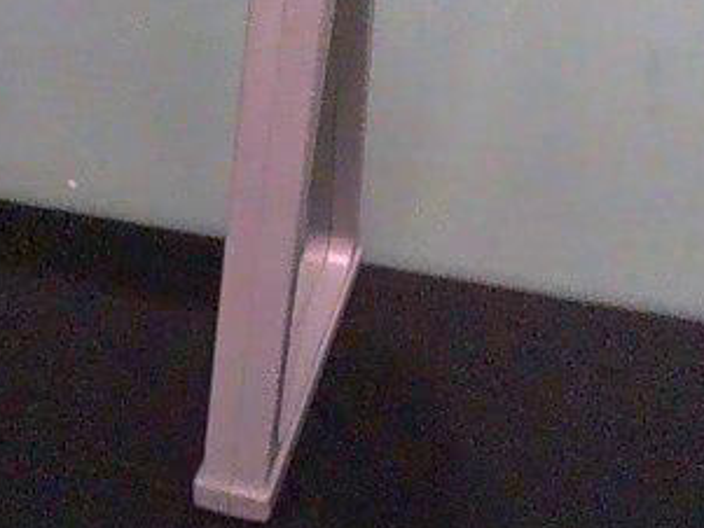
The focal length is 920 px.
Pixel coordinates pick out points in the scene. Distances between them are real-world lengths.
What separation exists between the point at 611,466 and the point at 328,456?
99mm

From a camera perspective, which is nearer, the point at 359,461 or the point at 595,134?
the point at 359,461

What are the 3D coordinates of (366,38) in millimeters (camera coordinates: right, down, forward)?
(4, -80, 336)

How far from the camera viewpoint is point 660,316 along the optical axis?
16.43 inches

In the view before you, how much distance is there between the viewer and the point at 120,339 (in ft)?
1.198

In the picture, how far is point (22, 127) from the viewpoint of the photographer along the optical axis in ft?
1.457

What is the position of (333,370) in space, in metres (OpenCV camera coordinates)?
(-0.008, 0.042, 0.361)

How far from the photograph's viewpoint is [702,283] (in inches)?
16.49

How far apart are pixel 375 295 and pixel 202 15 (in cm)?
14.4

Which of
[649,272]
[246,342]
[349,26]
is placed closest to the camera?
[246,342]

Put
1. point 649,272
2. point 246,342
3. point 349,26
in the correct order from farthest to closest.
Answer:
point 649,272 → point 349,26 → point 246,342

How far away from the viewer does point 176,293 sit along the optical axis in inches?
15.69

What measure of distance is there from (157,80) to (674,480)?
273 mm

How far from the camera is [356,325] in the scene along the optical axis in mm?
387

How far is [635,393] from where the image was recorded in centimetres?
36.7

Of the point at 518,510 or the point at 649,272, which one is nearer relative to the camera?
the point at 518,510

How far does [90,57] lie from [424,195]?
6.56 inches

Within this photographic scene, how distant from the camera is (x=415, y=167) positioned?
41.5 centimetres

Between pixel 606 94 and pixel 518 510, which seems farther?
pixel 606 94

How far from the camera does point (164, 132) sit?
0.433 meters

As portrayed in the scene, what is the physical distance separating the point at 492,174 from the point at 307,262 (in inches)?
3.52

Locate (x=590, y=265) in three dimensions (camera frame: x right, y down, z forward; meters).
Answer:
(0.105, 0.001, 0.423)

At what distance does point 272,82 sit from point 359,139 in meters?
0.127
